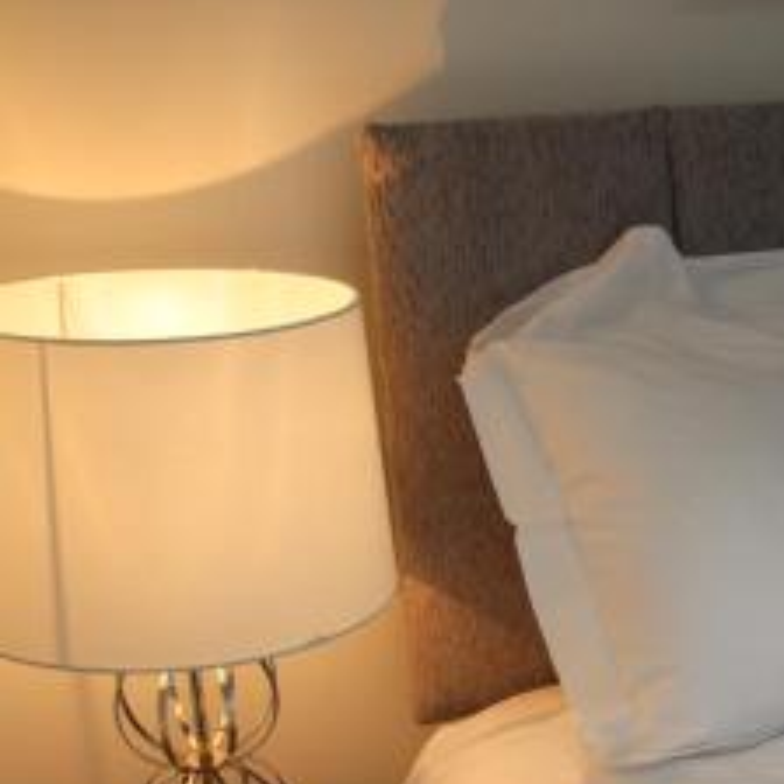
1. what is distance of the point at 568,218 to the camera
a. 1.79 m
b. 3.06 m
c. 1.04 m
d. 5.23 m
a.
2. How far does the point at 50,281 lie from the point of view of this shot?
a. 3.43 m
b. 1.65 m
b.
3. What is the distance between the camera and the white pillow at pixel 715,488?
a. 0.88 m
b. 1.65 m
b.
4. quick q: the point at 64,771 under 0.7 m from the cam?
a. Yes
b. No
b.
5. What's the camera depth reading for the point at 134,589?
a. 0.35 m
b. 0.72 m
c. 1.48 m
c.
